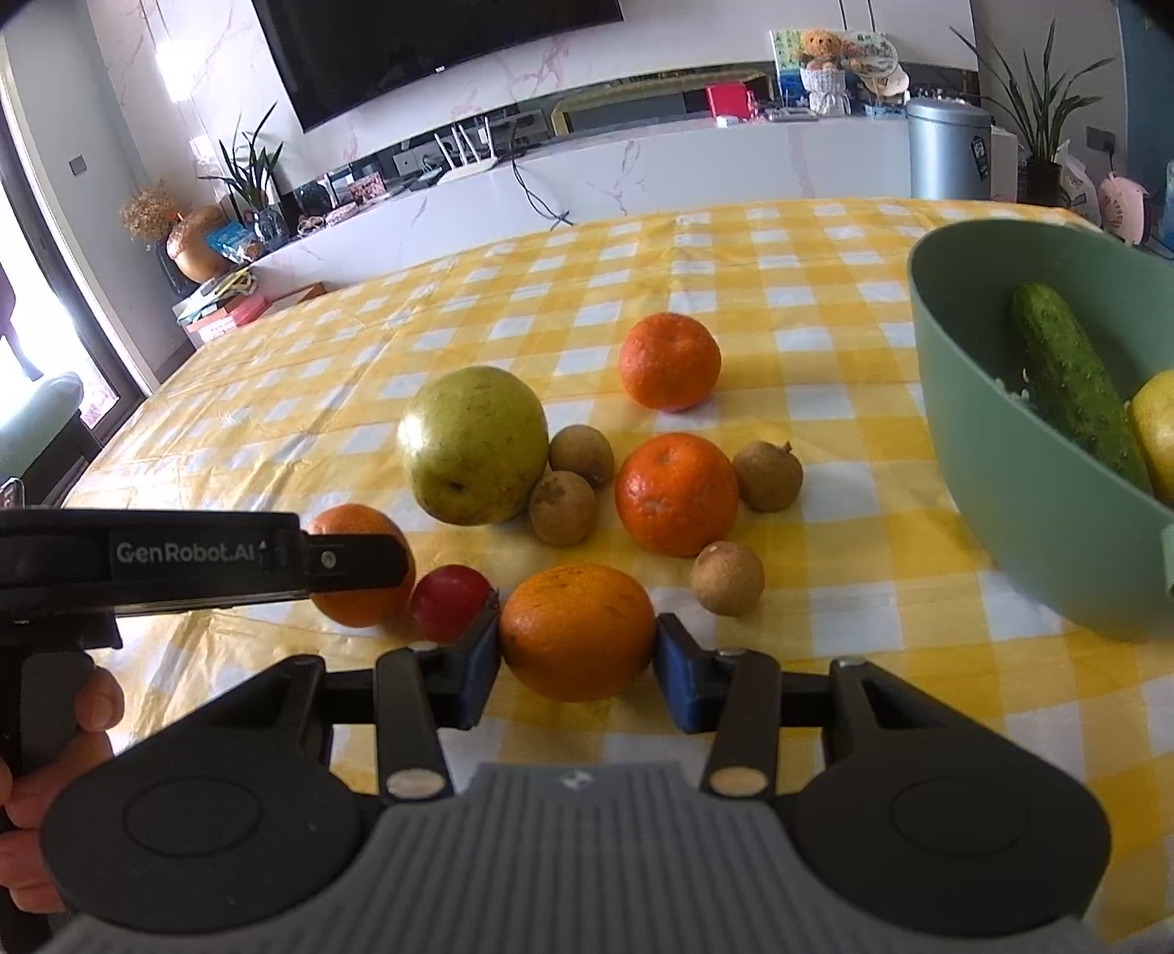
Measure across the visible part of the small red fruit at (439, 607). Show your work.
Real span ~ 2.8 cm
Edges: (423, 630), (470, 568)
Span in the image = sqrt((470 - 423)**2 + (630 - 568)**2) = 78 px
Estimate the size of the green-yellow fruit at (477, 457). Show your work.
Real span ~ 6.1 cm
Edges: (460, 370), (490, 522)
Span in the image = sqrt((490 - 460)**2 + (522 - 370)**2) = 155 px
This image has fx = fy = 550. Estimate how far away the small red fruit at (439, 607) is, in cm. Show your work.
Distance from the camera = focal length * real span / span in the image = 550 * 2.8 / 78 = 19.7 cm
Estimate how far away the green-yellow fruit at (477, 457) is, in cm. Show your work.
Distance from the camera = focal length * real span / span in the image = 550 * 6.1 / 155 = 21.6 cm
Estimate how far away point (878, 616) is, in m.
0.159
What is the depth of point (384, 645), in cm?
20.4
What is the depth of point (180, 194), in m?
1.806
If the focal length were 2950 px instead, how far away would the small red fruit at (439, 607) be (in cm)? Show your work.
Distance from the camera = focal length * real span / span in the image = 2950 * 2.8 / 78 = 105.9 cm
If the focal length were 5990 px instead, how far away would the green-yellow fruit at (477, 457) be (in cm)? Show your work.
Distance from the camera = focal length * real span / span in the image = 5990 * 6.1 / 155 = 235.7 cm
